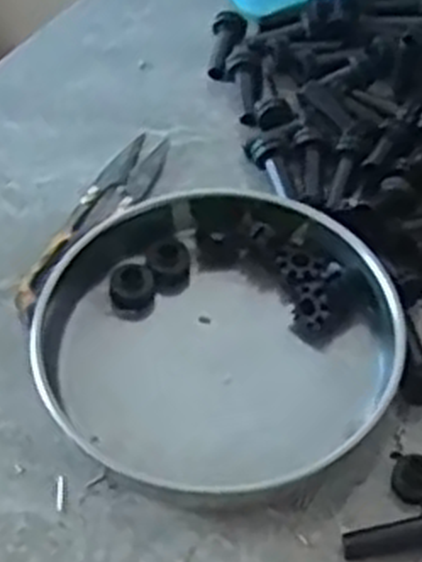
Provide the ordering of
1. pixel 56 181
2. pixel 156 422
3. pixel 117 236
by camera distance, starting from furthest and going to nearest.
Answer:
1. pixel 56 181
2. pixel 117 236
3. pixel 156 422

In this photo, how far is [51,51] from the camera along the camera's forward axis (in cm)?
51.4

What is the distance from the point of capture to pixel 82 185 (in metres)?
0.458

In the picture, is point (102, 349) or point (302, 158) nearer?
point (102, 349)

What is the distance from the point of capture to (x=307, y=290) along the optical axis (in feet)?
1.298

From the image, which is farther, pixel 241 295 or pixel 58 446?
pixel 241 295

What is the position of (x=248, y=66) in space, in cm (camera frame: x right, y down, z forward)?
(1.9, -10.9, 48.9)

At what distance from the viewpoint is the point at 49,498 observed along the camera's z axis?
358mm

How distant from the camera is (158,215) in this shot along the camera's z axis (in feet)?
1.390

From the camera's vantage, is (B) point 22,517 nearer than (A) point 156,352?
Yes

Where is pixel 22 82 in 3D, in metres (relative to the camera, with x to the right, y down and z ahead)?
(-0.098, -0.103, 0.501)

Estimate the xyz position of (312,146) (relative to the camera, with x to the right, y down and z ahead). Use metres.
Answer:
(0.048, -0.064, 0.453)

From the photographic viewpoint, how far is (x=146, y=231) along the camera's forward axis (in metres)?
0.424

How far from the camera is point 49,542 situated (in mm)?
349

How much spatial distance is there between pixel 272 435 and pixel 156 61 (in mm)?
234

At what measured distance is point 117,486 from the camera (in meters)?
0.361

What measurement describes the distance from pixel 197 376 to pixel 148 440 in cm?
3.6

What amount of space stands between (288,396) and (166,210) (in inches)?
4.01

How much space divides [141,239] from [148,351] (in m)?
0.055

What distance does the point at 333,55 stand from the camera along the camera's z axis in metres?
0.494

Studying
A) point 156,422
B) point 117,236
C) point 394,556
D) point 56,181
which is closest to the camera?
point 394,556

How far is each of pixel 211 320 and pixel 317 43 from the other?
0.580 feet

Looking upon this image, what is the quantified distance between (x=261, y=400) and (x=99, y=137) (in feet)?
0.559
